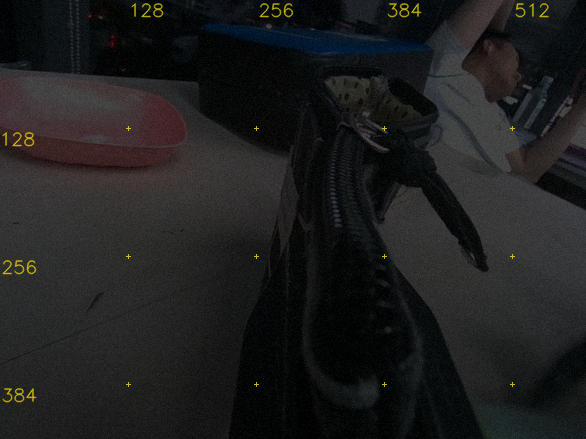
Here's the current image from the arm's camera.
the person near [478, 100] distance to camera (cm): 97
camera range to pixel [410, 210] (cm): 39
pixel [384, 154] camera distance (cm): 9
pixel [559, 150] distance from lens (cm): 103
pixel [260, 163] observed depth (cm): 40
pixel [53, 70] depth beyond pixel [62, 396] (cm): 48
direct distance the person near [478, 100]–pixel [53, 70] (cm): 98
